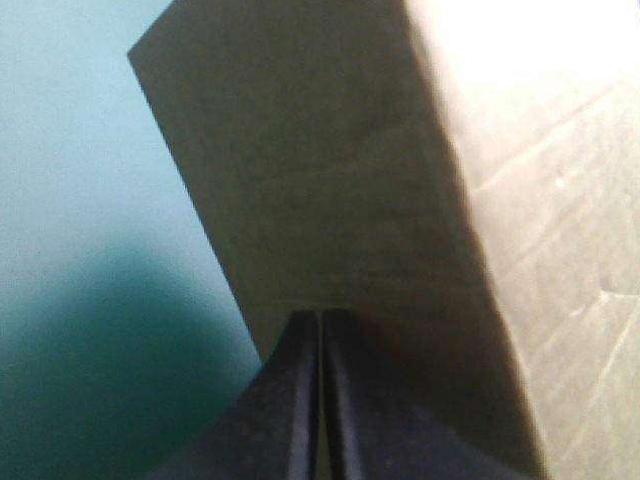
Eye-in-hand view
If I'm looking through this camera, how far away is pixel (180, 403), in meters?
0.329 meters

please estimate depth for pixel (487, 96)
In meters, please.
0.084 meters

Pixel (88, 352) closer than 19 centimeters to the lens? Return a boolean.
false

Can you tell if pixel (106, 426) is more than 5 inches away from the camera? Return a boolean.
true

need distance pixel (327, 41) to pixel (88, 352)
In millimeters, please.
274 millimeters

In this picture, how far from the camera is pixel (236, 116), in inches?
4.7 inches

